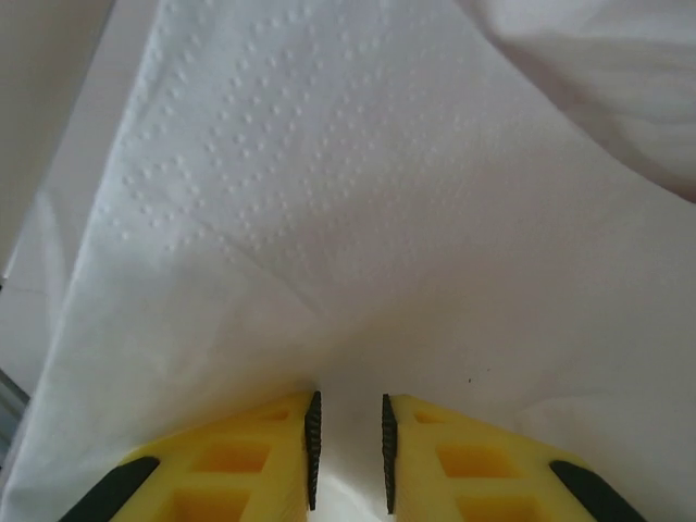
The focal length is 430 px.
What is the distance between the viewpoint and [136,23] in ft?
1.47

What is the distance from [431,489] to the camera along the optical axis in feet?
0.19

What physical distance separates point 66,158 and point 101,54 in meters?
0.12

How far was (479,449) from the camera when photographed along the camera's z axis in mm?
71

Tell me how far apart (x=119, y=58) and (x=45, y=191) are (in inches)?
6.72

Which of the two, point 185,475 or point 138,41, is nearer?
point 185,475

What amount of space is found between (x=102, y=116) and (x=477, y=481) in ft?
1.69

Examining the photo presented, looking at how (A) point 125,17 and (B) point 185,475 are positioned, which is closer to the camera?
(B) point 185,475

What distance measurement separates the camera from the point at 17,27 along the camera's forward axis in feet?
1.55

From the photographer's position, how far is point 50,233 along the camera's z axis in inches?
18.28

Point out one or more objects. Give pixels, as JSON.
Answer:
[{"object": "white embossed napkin", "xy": [358, 218]}]

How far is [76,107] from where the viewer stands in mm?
473

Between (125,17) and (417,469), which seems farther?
(125,17)

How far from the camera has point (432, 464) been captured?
2.49 inches

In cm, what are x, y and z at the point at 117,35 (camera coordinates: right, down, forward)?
(-24.7, -24.5, 45.8)

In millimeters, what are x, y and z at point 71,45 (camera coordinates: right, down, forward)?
(-338, -266, 520)

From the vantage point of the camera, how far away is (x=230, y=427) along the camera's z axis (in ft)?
0.24

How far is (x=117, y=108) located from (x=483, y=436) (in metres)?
0.49
